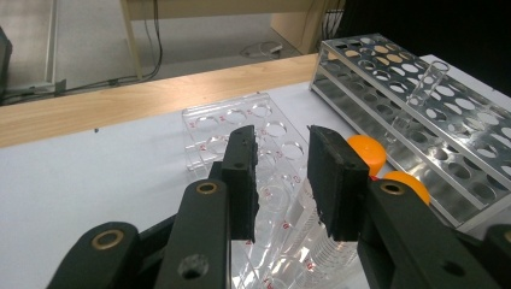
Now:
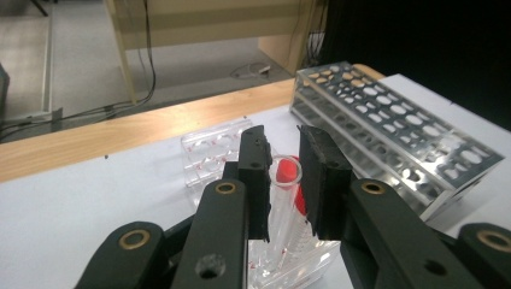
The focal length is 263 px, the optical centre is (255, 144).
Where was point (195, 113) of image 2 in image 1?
[202, 87]
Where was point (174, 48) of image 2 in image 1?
[182, 23]
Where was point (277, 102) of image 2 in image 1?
[295, 79]
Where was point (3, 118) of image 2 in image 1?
[4, 87]
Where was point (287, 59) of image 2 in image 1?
[300, 39]
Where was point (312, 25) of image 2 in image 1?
[330, 3]
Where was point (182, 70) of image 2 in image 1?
[190, 46]
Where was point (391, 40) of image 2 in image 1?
[416, 21]
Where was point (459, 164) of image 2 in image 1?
out of view
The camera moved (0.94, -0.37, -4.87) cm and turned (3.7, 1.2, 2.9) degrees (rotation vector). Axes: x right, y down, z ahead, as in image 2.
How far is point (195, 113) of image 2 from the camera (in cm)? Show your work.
In image 1: (202, 87)
Lens distortion: small
With the camera's turn undone = (202, 87) rotated by (-3.7, -1.2, -2.9) degrees = (195, 107)
Parallax in y = 107 - 113 = -6 px, too small to triangulate
Depth ≈ 44.1 cm
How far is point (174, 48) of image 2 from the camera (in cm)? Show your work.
In image 1: (182, 23)
Lens distortion: small
With the camera's turn undone = (182, 23) rotated by (-3.7, -1.2, -2.9) degrees = (173, 46)
Parallax in y = 46 - 48 = -2 px, too small to triangulate
Depth ≈ 222.1 cm
